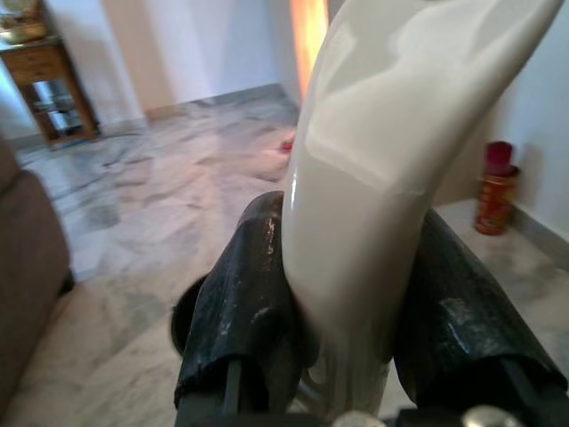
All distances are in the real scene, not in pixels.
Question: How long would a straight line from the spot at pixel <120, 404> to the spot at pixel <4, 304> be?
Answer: 369 millimetres

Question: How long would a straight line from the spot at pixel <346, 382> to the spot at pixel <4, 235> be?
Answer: 1091 millimetres

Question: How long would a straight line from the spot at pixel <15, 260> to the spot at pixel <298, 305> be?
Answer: 1103 millimetres

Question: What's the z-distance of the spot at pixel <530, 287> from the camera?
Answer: 971 millimetres

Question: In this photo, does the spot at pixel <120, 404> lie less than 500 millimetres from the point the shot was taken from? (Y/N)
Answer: N

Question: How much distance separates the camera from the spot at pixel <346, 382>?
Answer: 68 millimetres

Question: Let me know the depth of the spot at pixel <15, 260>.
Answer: 912 millimetres

